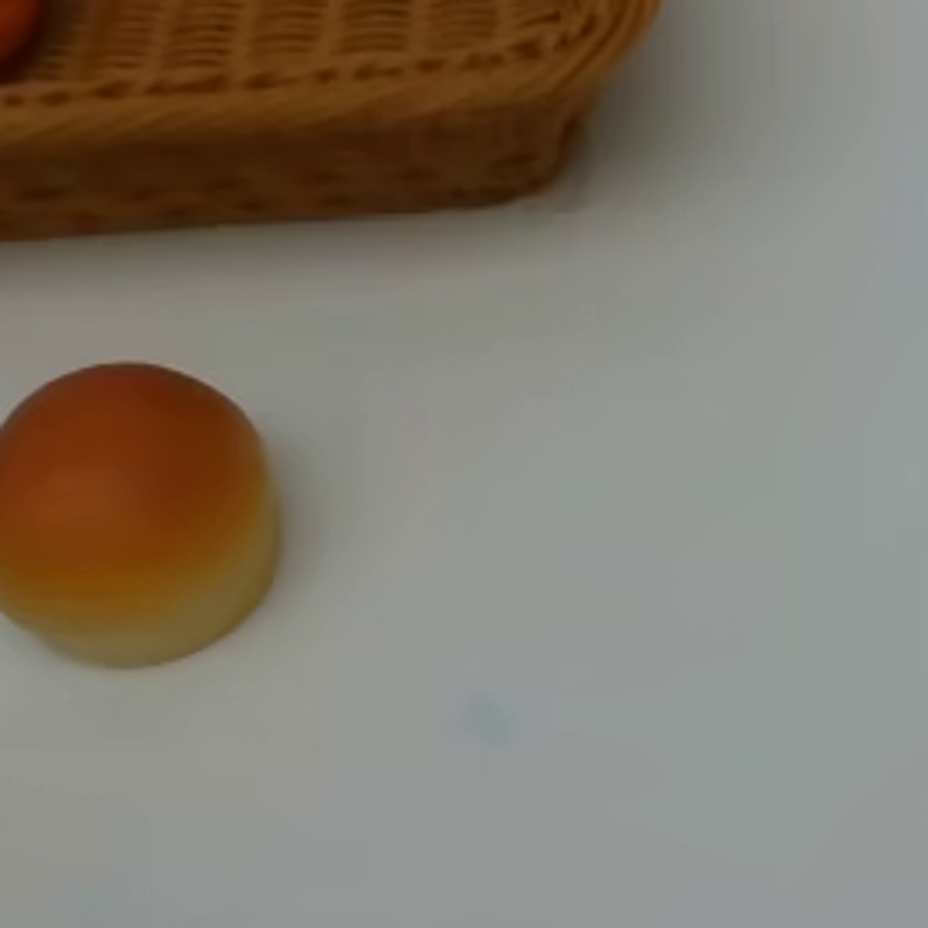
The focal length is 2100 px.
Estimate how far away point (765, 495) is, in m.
0.469
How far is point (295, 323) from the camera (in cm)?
52.8
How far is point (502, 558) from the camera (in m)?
0.469
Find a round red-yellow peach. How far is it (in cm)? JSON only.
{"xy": [124, 513], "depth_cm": 43.6}
